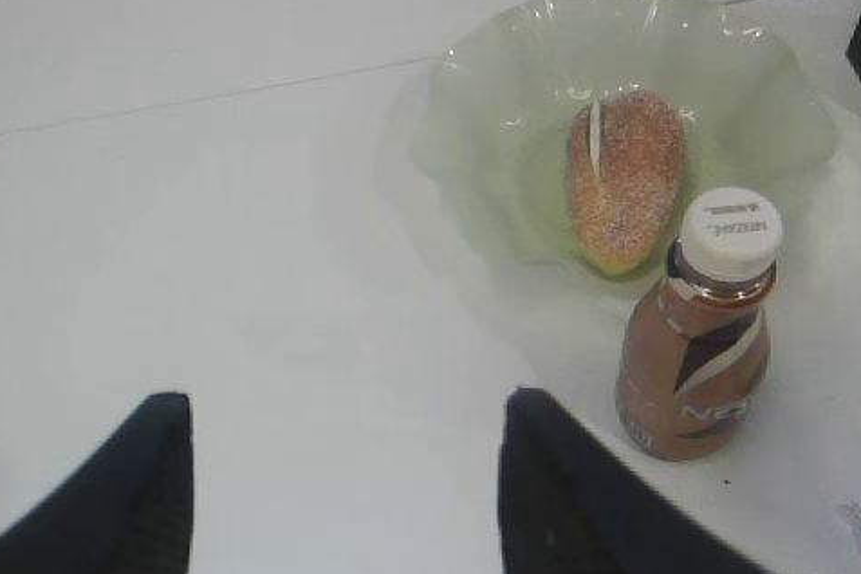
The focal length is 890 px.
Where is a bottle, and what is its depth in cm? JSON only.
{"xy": [694, 361], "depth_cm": 35.3}
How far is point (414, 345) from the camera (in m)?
0.488
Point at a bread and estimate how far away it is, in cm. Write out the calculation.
Pixel: (625, 145)
Endpoints: (626, 92), (626, 271)
Span in the image = 271 - 92 = 179 px
True span ≈ 10.1 cm
Distance from the camera = focal length * true span / span in the image = 890 * 10.1 / 179 = 50.2 cm
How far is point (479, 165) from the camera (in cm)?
53.5
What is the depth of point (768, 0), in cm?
59.0
